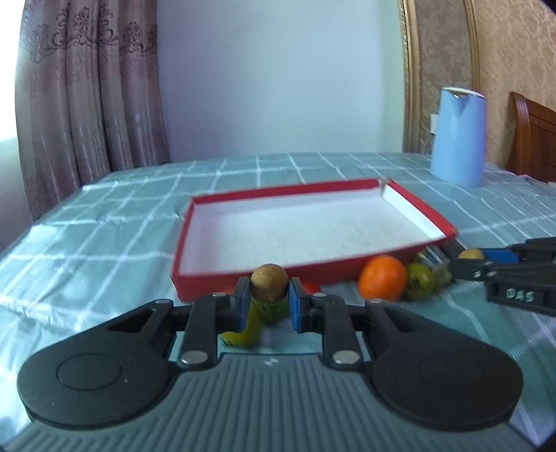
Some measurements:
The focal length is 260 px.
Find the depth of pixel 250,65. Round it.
108 cm.
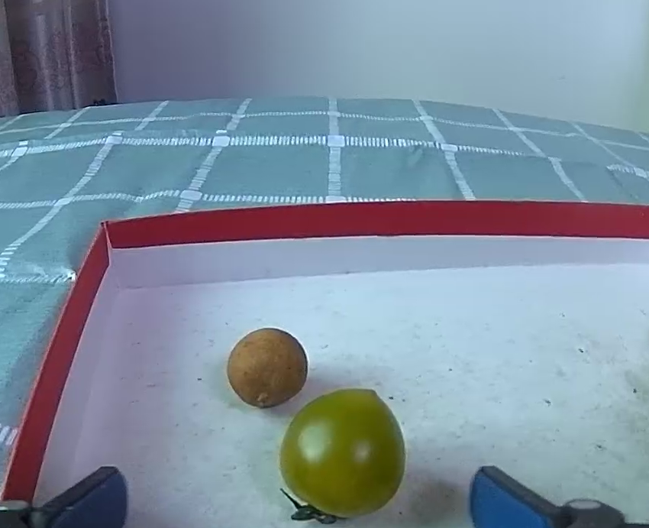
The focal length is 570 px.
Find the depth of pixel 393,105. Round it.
58 cm.
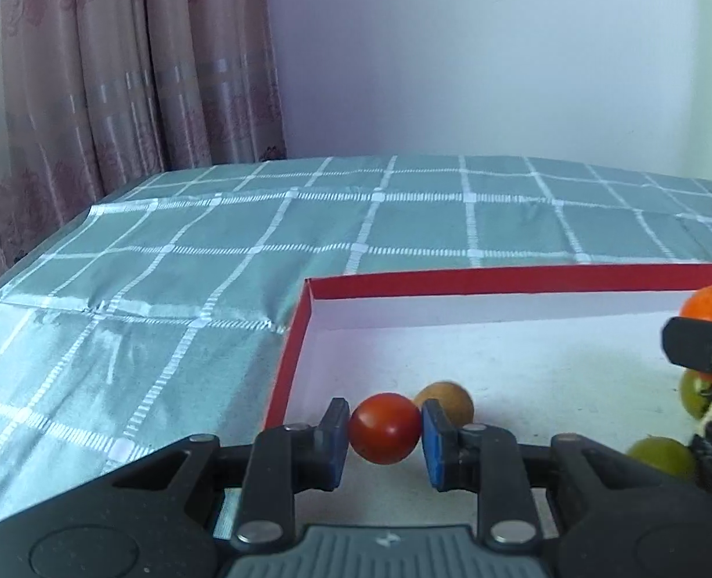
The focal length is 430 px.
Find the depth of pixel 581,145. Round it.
92 cm.
